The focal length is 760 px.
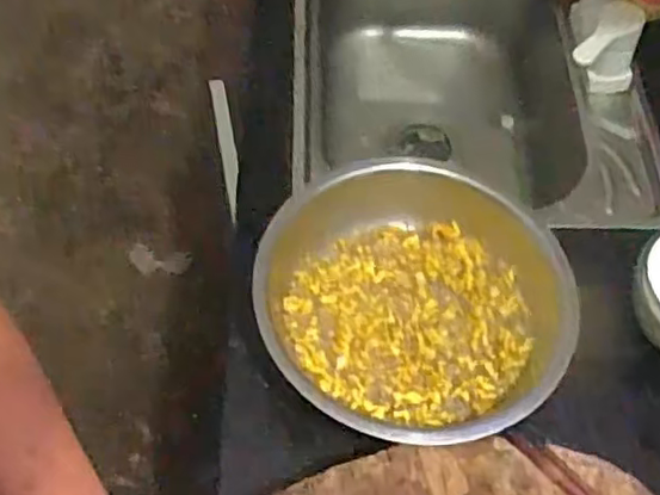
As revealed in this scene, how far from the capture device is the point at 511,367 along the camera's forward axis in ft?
2.221

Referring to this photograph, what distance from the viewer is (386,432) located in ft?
1.937

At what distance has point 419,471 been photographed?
22.82 inches

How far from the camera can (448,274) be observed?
0.740 m

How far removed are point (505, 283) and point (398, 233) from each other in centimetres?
11.5

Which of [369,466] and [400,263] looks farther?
[400,263]

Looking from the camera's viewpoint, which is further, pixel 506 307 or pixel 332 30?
pixel 332 30

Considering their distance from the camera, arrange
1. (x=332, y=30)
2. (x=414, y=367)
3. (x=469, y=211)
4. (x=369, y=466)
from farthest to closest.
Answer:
1. (x=332, y=30)
2. (x=469, y=211)
3. (x=414, y=367)
4. (x=369, y=466)

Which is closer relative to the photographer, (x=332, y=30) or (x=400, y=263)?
(x=400, y=263)

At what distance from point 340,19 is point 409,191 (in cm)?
41.9

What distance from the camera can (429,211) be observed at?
0.771m

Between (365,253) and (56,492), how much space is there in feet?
1.387

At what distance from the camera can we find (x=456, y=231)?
772 millimetres

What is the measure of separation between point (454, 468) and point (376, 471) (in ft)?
0.194

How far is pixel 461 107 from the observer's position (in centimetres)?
129.4

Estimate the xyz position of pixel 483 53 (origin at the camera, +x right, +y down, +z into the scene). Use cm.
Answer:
(24.2, -30.6, 119.1)

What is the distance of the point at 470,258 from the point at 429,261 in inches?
1.64

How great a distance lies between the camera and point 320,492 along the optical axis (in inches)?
22.37

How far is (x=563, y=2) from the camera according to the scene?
3.517 feet

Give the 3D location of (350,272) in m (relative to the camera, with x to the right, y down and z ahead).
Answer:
(0.020, 0.024, 0.731)

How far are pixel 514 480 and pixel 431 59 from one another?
0.785 m

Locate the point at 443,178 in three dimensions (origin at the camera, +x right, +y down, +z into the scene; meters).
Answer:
(0.112, -0.069, 0.751)

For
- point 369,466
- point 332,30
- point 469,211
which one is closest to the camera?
point 369,466
